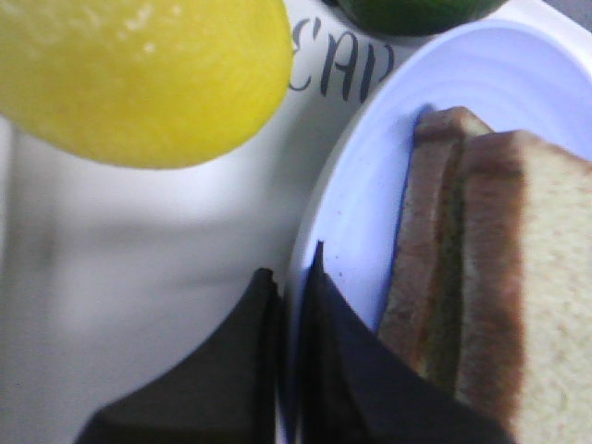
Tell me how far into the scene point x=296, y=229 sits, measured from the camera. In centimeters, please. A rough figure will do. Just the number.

16

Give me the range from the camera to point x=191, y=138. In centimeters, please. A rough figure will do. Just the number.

10

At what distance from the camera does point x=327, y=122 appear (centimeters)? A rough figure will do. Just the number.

18

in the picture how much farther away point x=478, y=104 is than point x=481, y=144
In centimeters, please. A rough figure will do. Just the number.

4

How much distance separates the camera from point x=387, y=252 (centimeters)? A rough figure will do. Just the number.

17

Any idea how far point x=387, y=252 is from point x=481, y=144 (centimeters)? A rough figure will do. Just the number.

5

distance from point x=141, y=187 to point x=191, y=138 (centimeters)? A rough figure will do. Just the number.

4

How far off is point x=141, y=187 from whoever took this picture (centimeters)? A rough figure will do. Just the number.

13

